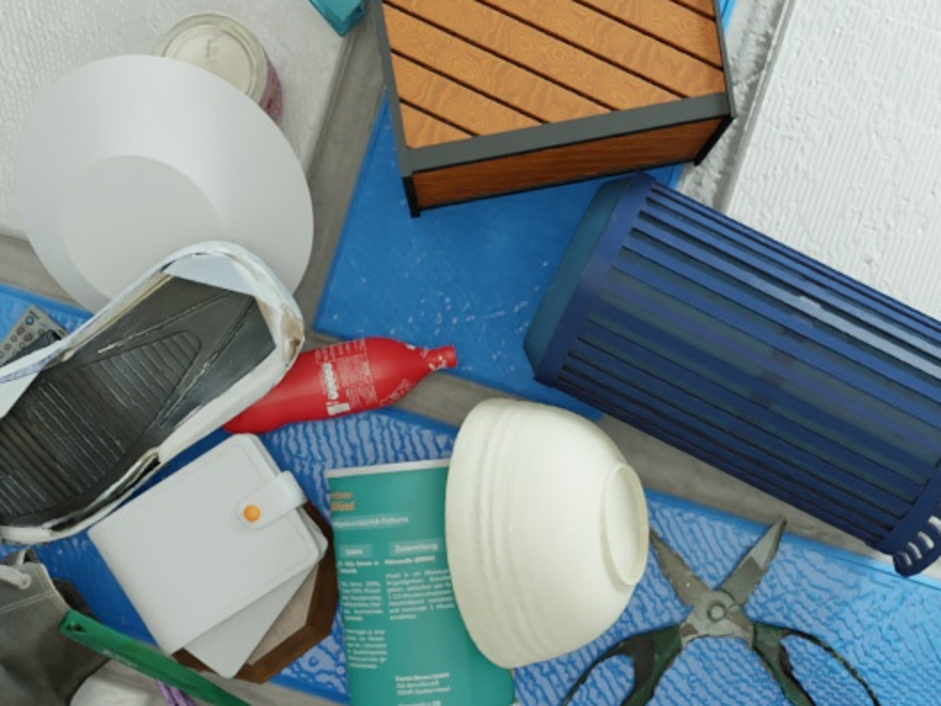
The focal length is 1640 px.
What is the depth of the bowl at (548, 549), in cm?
89.6
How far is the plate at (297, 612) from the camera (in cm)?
97.4
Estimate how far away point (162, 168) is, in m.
0.891
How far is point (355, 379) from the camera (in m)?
0.935
